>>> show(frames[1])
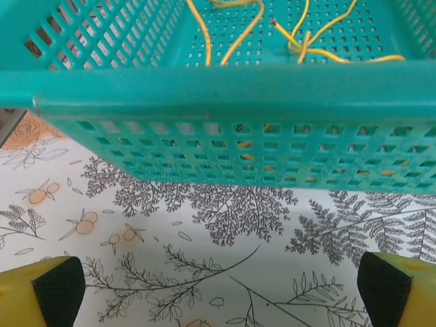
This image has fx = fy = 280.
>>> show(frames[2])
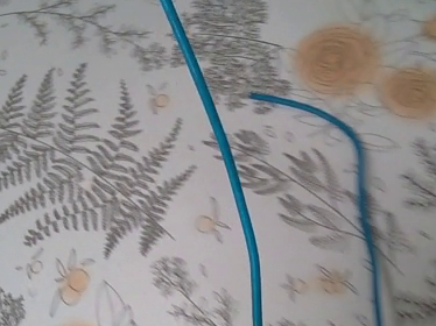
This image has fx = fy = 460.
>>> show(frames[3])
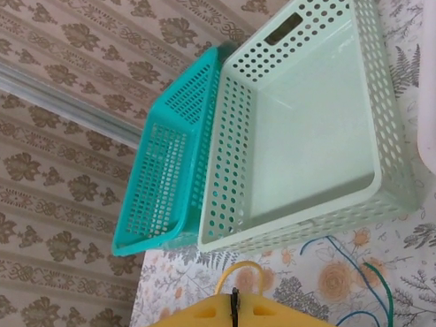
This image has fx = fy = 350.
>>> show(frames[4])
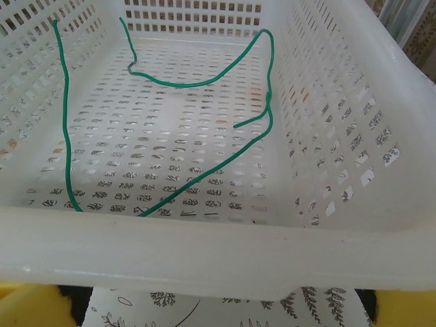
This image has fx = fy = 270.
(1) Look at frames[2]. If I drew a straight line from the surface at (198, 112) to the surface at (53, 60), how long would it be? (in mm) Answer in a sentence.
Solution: A string stretched from the surface at (198, 112) to the surface at (53, 60) would measure 99 millimetres.
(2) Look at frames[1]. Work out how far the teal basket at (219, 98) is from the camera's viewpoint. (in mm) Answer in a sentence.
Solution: The estimated depth of the teal basket at (219, 98) from the camera is 68 millimetres.
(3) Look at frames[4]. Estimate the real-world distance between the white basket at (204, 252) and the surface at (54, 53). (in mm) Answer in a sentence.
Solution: Measured in 3D, the distance from the white basket at (204, 252) to the surface at (54, 53) is 239 millimetres.
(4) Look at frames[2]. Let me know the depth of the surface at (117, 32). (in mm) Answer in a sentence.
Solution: In camera coordinates, the surface at (117, 32) has a depth of 273 millimetres.
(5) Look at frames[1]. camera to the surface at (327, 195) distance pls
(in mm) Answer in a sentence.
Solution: The distance from the camera to the surface at (327, 195) is 163 millimetres.
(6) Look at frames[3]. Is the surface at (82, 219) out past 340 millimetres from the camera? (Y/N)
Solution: Y
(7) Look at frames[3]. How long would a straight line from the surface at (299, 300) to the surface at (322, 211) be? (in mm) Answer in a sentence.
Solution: Measured in 3D, the distance from the surface at (299, 300) to the surface at (322, 211) is 139 millimetres.
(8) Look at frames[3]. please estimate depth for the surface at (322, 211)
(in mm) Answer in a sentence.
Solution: In camera coordinates, the surface at (322, 211) has a depth of 299 millimetres.
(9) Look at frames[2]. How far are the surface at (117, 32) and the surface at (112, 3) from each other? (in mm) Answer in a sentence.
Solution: The distance from the surface at (117, 32) to the surface at (112, 3) is 22 millimetres.
